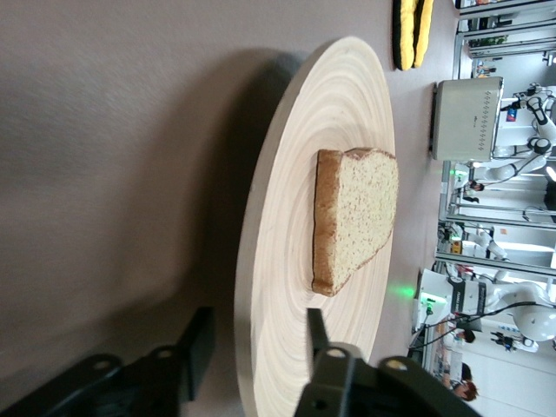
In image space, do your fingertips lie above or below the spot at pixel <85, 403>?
The fingertips appear above the spot at pixel <85, 403> in the photo.
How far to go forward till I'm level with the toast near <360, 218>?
14.3 cm or so.
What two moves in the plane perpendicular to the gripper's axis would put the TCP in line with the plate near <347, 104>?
Move 6.4 cm to the right and 13.8 cm up.
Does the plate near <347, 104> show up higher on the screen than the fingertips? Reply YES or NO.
YES.
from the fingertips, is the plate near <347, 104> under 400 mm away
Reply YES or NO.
YES
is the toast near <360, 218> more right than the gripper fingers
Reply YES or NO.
YES
